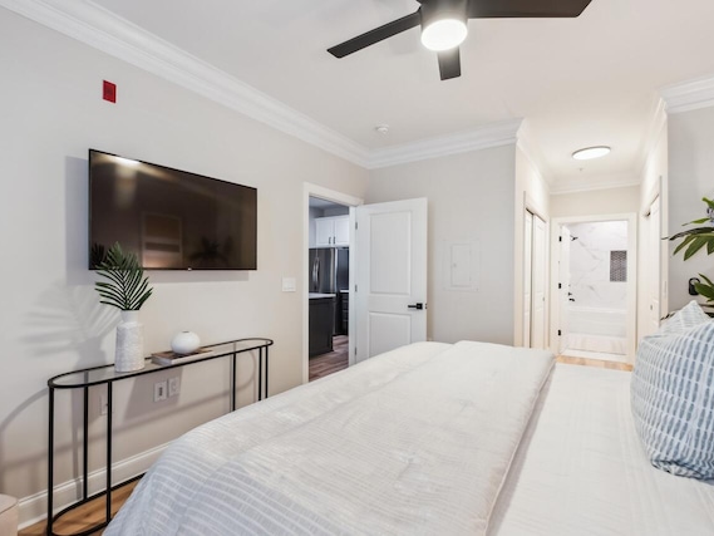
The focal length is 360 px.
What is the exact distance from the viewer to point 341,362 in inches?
191

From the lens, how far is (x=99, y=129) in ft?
6.30

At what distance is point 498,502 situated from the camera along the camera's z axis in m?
0.94

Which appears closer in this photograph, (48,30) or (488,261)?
(48,30)

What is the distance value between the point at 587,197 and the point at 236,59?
16.0 feet

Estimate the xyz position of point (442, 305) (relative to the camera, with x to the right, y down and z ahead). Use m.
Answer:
(0.87, 0.39, 3.72)

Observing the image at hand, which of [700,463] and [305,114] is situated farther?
[305,114]

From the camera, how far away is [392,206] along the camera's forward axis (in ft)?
12.5

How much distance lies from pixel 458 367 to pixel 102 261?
6.35ft

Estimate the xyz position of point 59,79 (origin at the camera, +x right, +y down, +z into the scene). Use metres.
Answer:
(-1.50, -0.95, 1.78)

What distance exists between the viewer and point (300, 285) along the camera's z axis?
3270mm

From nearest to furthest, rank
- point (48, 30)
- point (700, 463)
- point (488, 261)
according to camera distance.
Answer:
point (700, 463)
point (48, 30)
point (488, 261)

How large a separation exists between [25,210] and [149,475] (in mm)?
1422

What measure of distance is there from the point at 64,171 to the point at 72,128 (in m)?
0.23

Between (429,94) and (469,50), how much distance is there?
0.58 metres

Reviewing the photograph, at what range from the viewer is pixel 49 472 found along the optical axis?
5.09 ft

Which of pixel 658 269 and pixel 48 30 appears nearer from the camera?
pixel 48 30

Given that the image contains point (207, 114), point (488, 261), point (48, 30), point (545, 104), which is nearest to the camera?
point (48, 30)

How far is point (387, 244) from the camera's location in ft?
12.6

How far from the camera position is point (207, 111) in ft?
8.13

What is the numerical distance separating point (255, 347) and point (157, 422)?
728 mm

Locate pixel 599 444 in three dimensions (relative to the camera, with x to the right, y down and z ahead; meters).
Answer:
(0.81, 0.59, 1.23)

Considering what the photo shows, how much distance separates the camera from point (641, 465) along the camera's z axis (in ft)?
3.60
